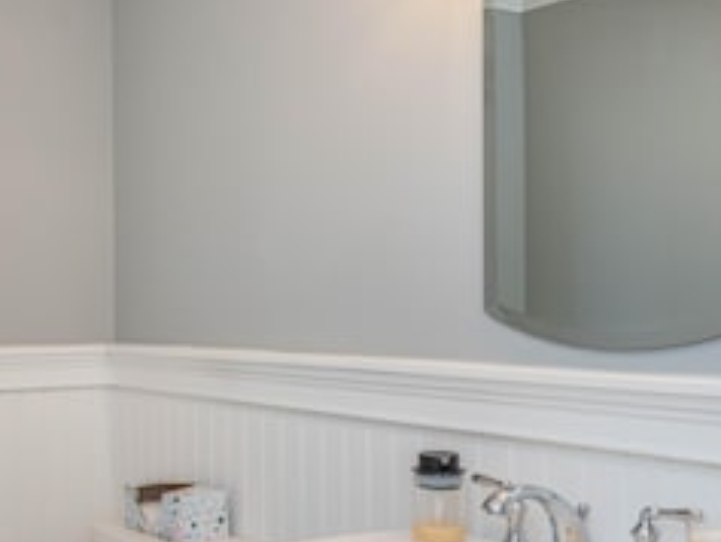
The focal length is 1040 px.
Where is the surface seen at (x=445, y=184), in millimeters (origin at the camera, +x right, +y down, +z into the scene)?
(130, -141, 1775)

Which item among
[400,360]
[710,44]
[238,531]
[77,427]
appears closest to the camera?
[710,44]

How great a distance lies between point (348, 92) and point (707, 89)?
69cm

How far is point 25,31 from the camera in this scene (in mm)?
2568

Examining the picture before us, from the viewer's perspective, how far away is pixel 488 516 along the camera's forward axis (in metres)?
1.67

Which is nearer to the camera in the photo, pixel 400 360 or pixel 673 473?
pixel 673 473

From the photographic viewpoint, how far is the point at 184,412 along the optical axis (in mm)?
2361

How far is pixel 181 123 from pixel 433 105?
2.73 feet

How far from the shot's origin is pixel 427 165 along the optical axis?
181 centimetres

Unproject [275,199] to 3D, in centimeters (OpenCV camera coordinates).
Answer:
(-18, -14, 212)

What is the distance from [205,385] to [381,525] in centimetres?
61

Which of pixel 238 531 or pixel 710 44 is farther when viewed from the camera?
pixel 238 531

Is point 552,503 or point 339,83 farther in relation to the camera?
point 339,83

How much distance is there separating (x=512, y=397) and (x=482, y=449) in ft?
0.36

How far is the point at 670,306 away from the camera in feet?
4.78

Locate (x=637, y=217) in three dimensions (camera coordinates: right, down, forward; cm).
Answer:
(36, -7, 152)

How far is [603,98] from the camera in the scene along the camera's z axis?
61.7 inches

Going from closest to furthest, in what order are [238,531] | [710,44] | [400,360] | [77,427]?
[710,44] < [400,360] < [238,531] < [77,427]

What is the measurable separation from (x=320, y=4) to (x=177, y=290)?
774 mm

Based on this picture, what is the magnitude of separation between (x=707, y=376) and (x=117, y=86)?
1.77m

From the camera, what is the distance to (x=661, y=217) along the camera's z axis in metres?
1.48

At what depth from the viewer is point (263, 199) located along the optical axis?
216 cm

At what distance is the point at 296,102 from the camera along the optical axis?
6.81 ft
